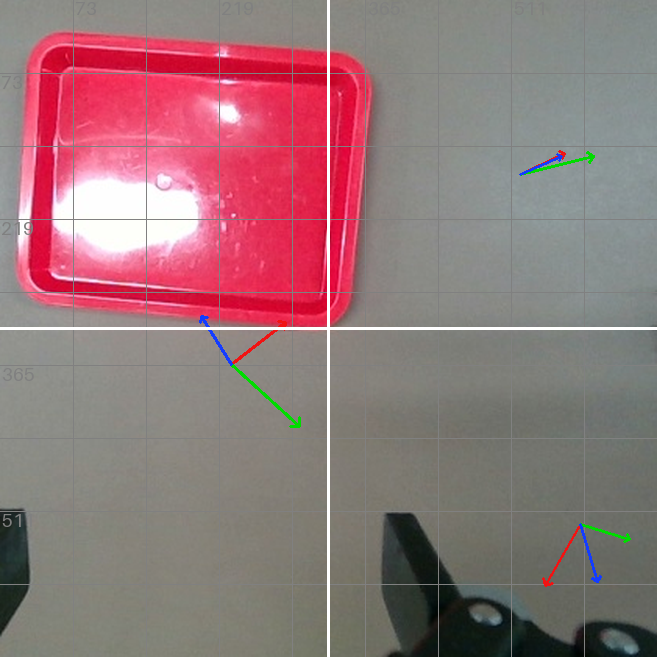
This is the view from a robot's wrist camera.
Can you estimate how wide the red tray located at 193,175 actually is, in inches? I'd say 13.0 inches.
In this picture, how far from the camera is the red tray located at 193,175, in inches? Roughly 24.1 inches from the viewpoint.
